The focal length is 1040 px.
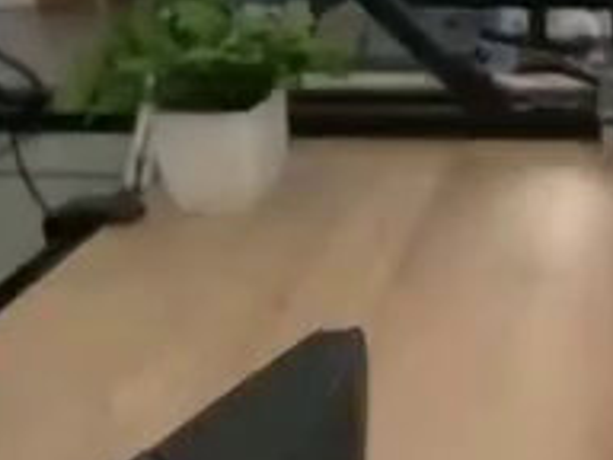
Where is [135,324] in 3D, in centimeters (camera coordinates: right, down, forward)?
(-8.3, 4.7, 54.4)

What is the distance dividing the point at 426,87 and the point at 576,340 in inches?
14.50

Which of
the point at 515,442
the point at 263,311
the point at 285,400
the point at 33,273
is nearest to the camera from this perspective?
the point at 285,400

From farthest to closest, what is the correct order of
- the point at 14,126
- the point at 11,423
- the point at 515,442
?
the point at 14,126
the point at 11,423
the point at 515,442

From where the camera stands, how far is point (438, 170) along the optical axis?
71.1 cm

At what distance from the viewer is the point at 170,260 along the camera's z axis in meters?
0.616

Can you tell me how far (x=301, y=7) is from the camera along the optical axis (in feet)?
2.097

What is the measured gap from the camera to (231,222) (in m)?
0.659

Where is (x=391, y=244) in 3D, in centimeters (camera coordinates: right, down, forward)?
(5.1, 0.8, 60.4)

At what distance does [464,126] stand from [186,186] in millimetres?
222

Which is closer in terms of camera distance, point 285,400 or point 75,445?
point 285,400

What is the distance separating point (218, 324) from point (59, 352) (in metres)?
0.076

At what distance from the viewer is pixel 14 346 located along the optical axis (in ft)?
1.758

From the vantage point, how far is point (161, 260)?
24.31 inches

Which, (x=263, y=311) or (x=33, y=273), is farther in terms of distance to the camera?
(x=33, y=273)

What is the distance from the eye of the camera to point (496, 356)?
0.477m

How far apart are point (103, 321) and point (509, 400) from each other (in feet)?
0.720

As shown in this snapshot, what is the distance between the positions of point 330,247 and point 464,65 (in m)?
0.223

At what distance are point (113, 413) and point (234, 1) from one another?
30.4 centimetres

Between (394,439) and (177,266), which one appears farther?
(177,266)

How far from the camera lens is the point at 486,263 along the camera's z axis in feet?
1.864

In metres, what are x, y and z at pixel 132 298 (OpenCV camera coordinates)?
(-0.089, 0.036, 0.572)

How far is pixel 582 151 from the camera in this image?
2.355 ft
